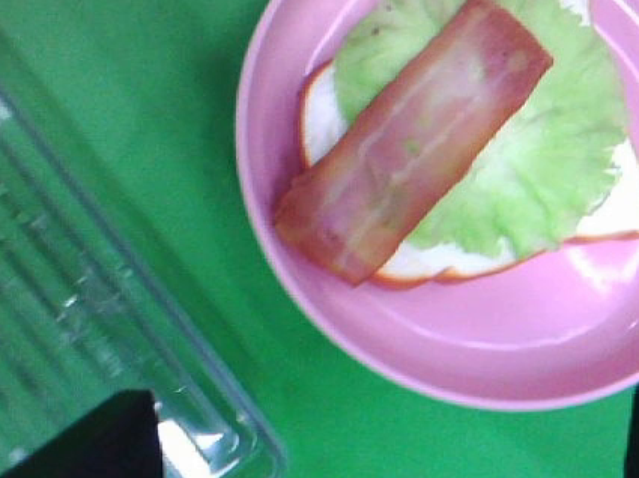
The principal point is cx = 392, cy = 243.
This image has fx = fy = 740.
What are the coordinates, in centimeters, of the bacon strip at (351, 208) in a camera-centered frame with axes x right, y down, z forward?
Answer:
(-1.5, -1.3, 27.4)
